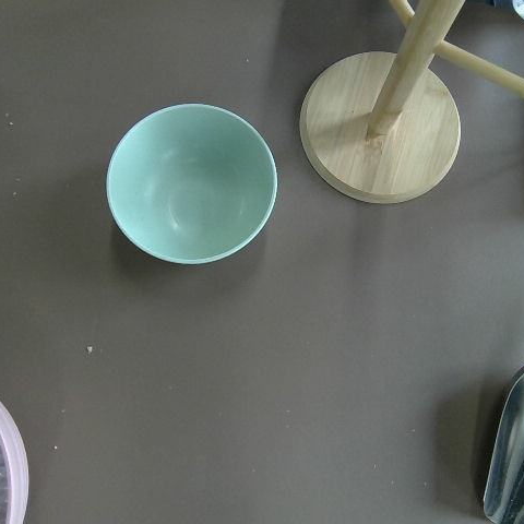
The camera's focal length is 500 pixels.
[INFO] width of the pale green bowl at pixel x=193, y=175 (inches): 5.2
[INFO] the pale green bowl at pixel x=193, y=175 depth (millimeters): 450
